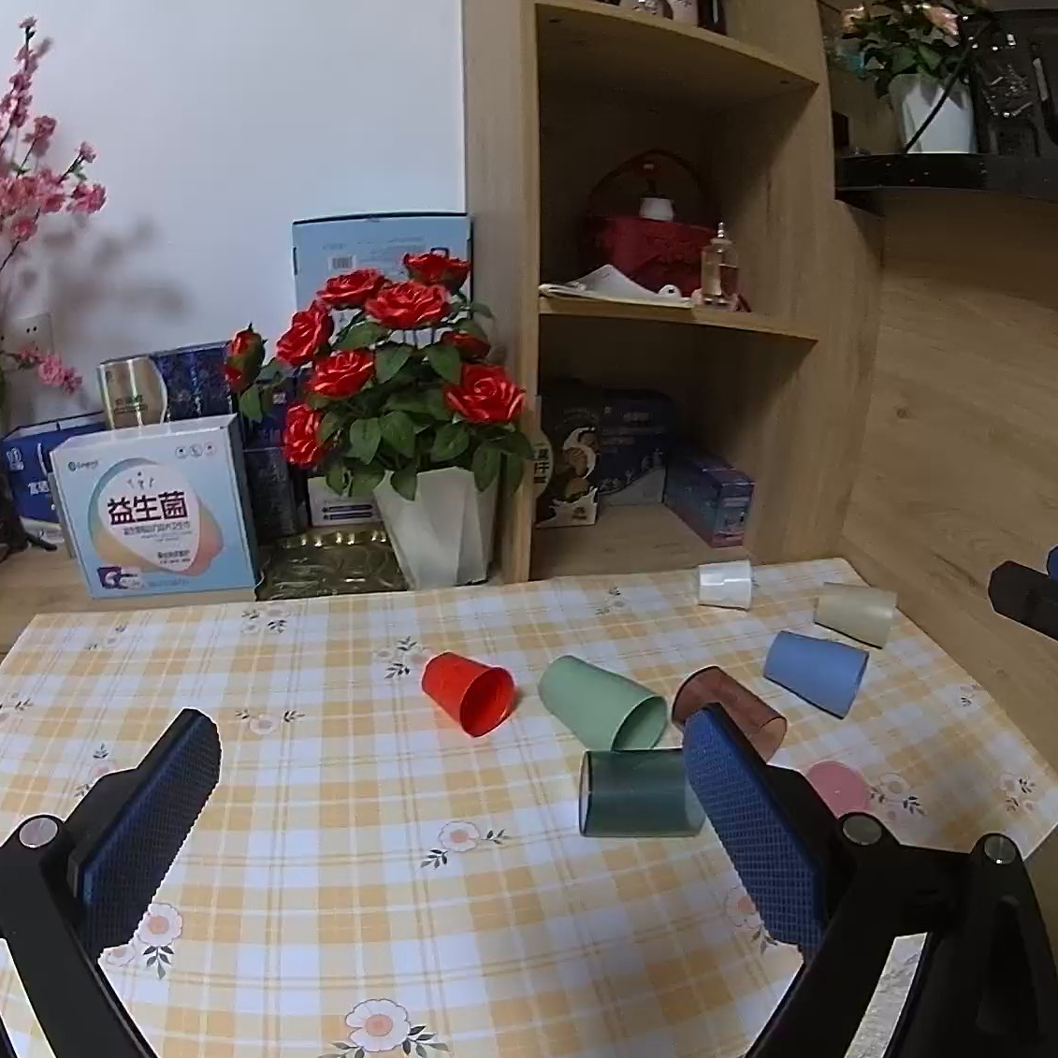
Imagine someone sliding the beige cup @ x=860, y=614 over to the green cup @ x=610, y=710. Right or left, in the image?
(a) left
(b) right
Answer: (a)
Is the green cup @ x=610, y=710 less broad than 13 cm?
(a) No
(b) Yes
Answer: (b)
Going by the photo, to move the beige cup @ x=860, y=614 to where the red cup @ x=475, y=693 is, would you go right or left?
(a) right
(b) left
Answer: (b)
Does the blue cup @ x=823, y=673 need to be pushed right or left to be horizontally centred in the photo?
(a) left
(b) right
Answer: (a)
